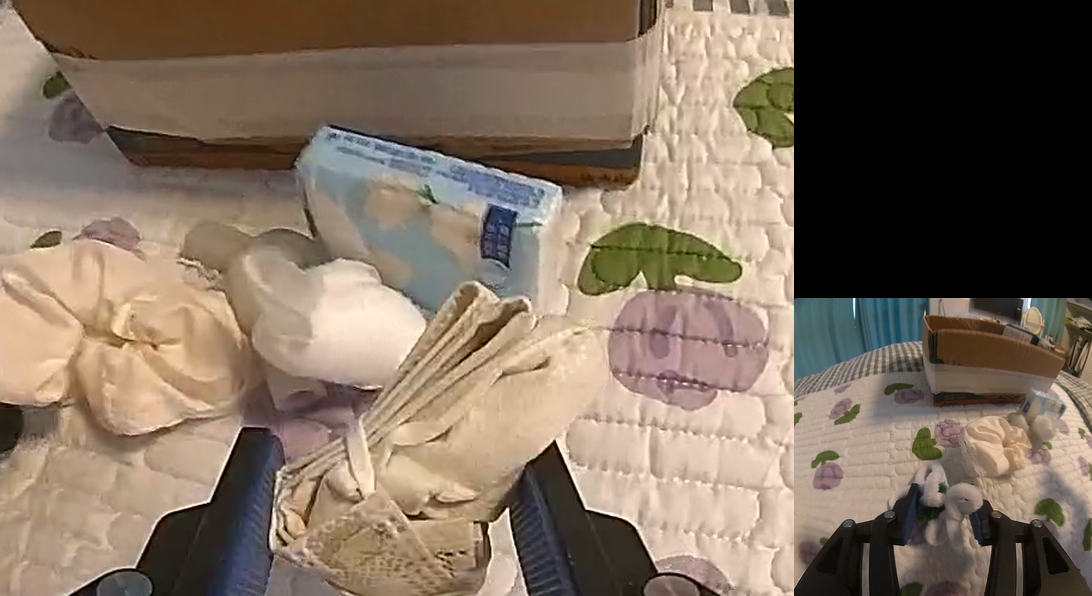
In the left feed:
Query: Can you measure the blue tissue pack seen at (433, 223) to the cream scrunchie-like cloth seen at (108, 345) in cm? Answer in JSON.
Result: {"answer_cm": 11}
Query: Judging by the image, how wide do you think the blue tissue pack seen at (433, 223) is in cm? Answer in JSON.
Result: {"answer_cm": 4}
